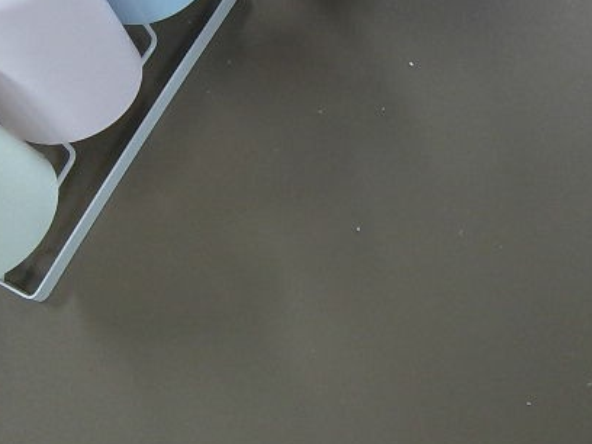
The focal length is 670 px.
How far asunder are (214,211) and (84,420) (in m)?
0.136

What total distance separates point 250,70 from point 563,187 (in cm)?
20.4

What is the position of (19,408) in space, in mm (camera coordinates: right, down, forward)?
(-154, 104, 387)

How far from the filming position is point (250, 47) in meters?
0.427

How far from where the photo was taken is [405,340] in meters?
0.378

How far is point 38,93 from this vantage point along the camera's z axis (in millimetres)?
300

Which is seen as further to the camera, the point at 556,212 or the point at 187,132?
the point at 187,132

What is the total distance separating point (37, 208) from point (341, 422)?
0.192 m

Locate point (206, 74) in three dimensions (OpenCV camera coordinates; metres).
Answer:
(-0.056, -0.093, 0.426)

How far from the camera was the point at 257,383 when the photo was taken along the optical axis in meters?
0.379

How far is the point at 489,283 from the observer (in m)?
0.381

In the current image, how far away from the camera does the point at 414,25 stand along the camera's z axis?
1.384 ft

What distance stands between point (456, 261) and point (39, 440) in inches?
9.92

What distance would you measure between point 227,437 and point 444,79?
24.6 centimetres

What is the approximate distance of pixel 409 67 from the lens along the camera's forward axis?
41.6 cm

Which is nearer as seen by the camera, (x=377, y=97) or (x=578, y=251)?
(x=578, y=251)

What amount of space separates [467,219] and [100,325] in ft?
0.722

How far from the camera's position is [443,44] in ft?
1.369

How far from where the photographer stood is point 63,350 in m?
0.392

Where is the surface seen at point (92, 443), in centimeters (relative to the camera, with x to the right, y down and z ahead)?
(-11.1, 12.1, 37.9)

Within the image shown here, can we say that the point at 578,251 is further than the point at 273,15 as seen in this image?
No
